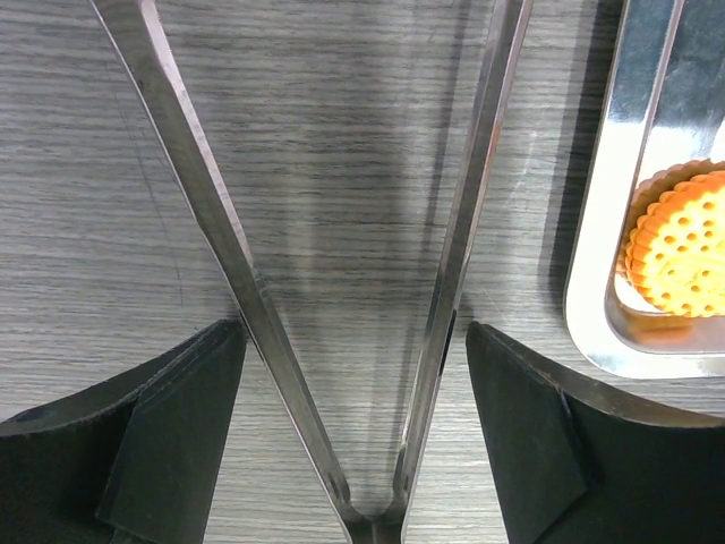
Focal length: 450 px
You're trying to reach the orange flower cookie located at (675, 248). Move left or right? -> The orange flower cookie located at (675, 248) lies to the gripper's right.
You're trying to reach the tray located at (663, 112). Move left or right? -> The tray located at (663, 112) lies to the gripper's right.
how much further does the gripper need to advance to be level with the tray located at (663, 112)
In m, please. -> The along-axis distance from the fingertips to the tray located at (663, 112) works out to 0.033 metres.
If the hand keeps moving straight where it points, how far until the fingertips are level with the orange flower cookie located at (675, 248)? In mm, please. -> The orange flower cookie located at (675, 248) lies ahead of the gripper tips, along the gripper axis, by 7 millimetres.
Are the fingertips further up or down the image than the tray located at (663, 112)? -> The fingertips are further down in the image.
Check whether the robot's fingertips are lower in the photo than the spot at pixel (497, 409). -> No.
